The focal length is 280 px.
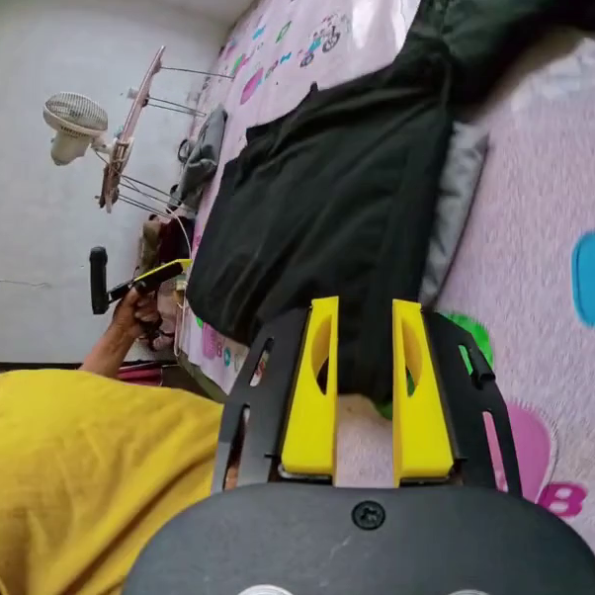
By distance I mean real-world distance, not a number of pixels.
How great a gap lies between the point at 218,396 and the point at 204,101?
2.10 m

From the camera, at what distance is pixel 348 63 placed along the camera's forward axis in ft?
1.51

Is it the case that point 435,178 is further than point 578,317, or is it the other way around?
point 435,178

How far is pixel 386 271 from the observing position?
0.27 m

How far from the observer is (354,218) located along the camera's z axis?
329mm

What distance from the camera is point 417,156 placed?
260 millimetres

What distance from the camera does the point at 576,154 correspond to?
150mm

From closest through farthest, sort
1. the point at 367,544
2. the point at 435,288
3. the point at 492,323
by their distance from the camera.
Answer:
the point at 367,544
the point at 492,323
the point at 435,288

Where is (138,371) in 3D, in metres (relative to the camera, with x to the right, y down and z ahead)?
(-1.167, 0.509, 1.834)

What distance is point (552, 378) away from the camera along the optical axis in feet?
0.54

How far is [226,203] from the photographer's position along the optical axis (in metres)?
0.73

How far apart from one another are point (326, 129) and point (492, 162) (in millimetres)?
262

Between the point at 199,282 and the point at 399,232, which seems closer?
the point at 399,232

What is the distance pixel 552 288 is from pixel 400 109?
0.28m

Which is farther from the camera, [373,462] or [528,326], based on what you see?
[373,462]

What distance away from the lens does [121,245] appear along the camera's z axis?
1.77 metres

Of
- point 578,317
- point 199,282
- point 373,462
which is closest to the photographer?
point 578,317

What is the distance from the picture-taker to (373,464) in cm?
32.8

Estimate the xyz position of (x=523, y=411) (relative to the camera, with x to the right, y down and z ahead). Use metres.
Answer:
(0.200, 0.107, 0.181)

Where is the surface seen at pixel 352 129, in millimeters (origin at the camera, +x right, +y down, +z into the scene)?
(68, -240, 349)

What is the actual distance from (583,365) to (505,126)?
0.27 meters

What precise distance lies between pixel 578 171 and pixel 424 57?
228 millimetres

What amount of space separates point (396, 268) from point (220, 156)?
3.491ft
